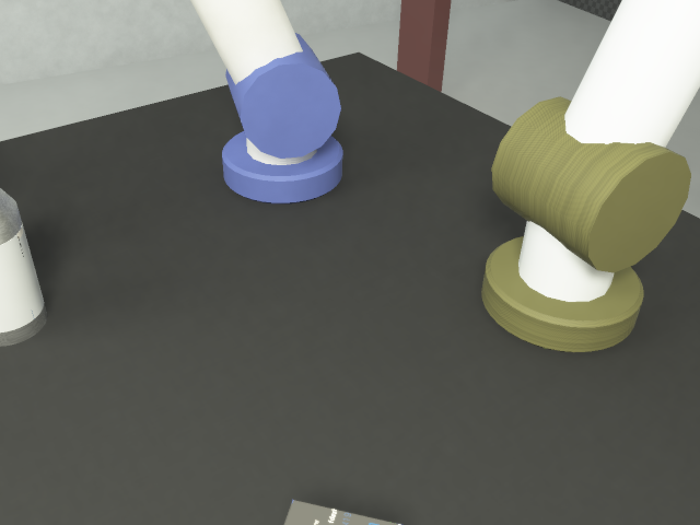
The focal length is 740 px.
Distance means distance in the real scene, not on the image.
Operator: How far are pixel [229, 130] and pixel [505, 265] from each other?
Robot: Approx. 448 millimetres
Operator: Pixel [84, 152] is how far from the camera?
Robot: Approx. 896 millimetres
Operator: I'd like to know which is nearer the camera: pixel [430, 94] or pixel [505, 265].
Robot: Pixel [505, 265]
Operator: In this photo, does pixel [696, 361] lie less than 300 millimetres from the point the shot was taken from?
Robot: No
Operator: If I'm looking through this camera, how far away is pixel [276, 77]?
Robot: Approx. 730 millimetres
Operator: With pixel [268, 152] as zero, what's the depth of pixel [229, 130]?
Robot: Approx. 178 millimetres
